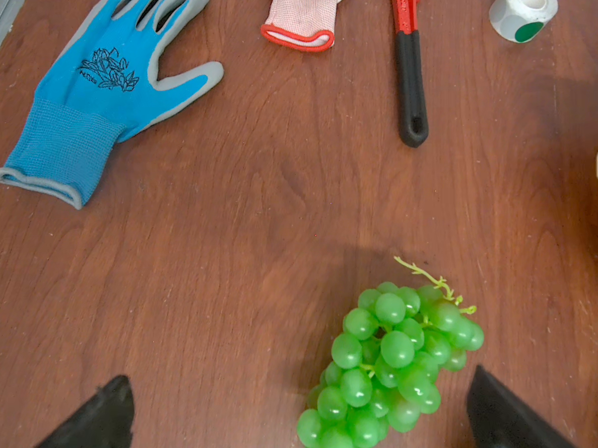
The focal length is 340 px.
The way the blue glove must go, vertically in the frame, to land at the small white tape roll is up.
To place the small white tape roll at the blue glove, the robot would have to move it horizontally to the left in the image.
